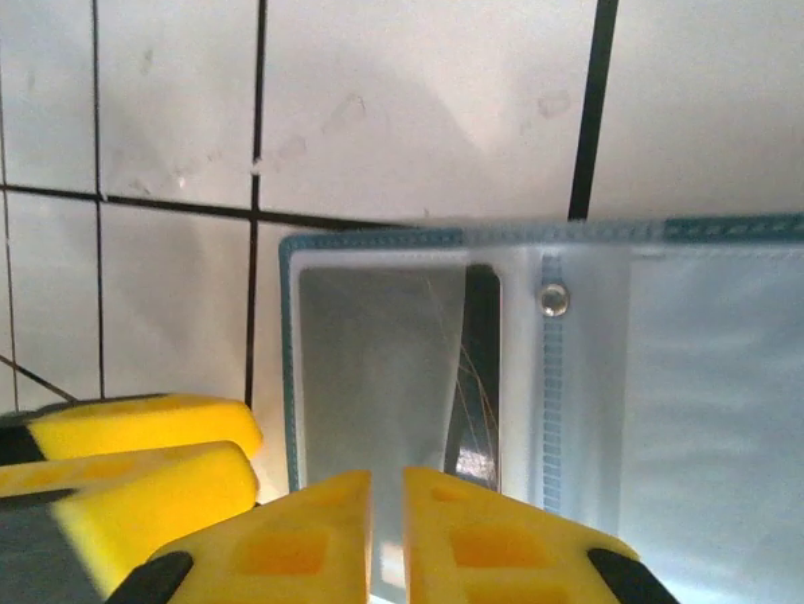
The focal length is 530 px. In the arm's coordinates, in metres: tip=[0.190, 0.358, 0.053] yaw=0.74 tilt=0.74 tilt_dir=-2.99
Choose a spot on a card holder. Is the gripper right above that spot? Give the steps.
Card holder: at (697, 228)
Spot straight below the gripper: (485, 438)
Gap right in the picture ≈ 0.041 m
Gap up in the picture ≈ 0.046 m
Picture right, in the arm's axes = (cos(yaw), sin(yaw)) = (cos(0.74), sin(0.74)) = (0.738, 0.674)
Picture up, in the arm's axes = (-sin(yaw), cos(yaw)) = (-0.674, 0.738)
Move = gap right * picture right + gap up * picture up = 0.041 * (0.738, 0.674) + 0.046 * (-0.674, 0.738) = (-0.001, 0.062) m
New position = tip + move = (0.190, 0.358) + (-0.001, 0.062) = (0.189, 0.420) m
Distance to move = sqrt((-0.001)^2 + 0.062^2) = 0.062 m
Lined up (within 0.02 m)? 0.062 >= 0.02, so no
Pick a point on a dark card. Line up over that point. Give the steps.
Dark card: at (481, 366)
Spot straight below the gripper: (485, 438)
Gap right in the picture ≈ -0.001 m
Gap up in the picture ≈ 0.016 m
Picture right, in the arm's axes = (cos(yaw), sin(yaw)) = (cos(0.74), sin(0.74)) = (0.738, 0.674)
Picture up, in the arm's axes = (-sin(yaw), cos(yaw)) = (-0.674, 0.738)
Move = gap right * picture right + gap up * picture up = -0.001 * (0.738, 0.674) + 0.016 * (-0.674, 0.738) = (-0.012, 0.011) m
New position = tip + move = (0.190, 0.358) + (-0.012, 0.011) = (0.178, 0.369) m
Distance to move = sqrt((-0.012)^2 + 0.011^2) = 0.016 m
Lined up before moving (within 0.02 m)? 0.016 < 0.02, so yes
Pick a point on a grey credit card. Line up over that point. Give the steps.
Grey credit card: at (375, 366)
Spot straight below the gripper: (485, 438)
Gap right in the picture ≈ -0.032 m
Gap up in the picture ≈ 0.013 m
Picture right, in the arm's axes = (cos(yaw), sin(yaw)) = (cos(0.74), sin(0.74)) = (0.738, 0.674)
Picture up, in the arm's axes = (-sin(yaw), cos(yaw)) = (-0.674, 0.738)
Move = gap right * picture right + gap up * picture up = -0.032 * (0.738, 0.674) + 0.013 * (-0.674, 0.738) = (-0.032, -0.012) m
New position = tip + move = (0.190, 0.358) + (-0.032, -0.012) = (0.158, 0.346) m
Distance to move = sqrt((-0.032)^2 + (-0.012)^2) = 0.034 m
Lined up before moving (within 0.02 m)? 0.034 >= 0.02, so no
